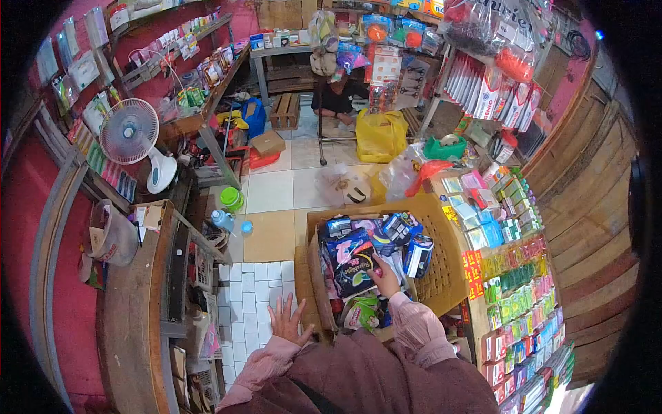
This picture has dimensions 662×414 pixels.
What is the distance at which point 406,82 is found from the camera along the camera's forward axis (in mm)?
1275

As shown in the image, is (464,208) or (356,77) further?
(356,77)

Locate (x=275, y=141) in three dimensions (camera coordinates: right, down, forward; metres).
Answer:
(-0.428, -0.595, 1.830)

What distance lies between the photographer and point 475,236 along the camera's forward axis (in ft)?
2.029

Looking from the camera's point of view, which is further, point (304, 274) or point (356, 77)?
point (356, 77)

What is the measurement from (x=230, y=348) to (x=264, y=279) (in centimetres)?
57.3

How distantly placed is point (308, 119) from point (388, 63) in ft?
3.460

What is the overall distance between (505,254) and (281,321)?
2.674 feet

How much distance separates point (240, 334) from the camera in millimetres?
1139

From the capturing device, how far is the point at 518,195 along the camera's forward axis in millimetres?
637

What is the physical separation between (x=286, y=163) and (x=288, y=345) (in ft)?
5.206

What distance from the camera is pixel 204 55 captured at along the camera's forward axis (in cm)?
136.6

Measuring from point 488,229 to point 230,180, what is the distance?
1633mm

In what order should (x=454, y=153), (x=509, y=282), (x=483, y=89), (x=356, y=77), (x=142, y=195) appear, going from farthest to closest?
(x=356, y=77)
(x=142, y=195)
(x=454, y=153)
(x=509, y=282)
(x=483, y=89)

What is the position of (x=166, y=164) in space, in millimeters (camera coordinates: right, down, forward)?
(-929, -250, 988)

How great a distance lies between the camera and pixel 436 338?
0.344 metres

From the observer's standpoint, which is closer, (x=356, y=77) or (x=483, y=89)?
(x=483, y=89)

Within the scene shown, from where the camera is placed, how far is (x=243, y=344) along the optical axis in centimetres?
110.7

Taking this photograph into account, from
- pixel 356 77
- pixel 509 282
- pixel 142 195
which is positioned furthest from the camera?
pixel 356 77

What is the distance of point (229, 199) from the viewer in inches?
57.41

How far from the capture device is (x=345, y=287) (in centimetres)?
56.9

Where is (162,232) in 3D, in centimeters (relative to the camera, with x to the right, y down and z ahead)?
(-63.7, 10.2, 65.9)

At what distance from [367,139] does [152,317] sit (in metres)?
1.781
